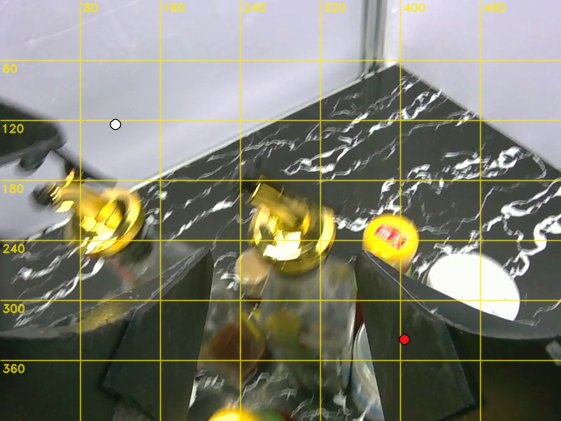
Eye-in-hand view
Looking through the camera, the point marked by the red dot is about eight centimetres away.
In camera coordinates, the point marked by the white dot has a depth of fifty-two centimetres.
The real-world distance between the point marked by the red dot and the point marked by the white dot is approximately fifty-five centimetres.
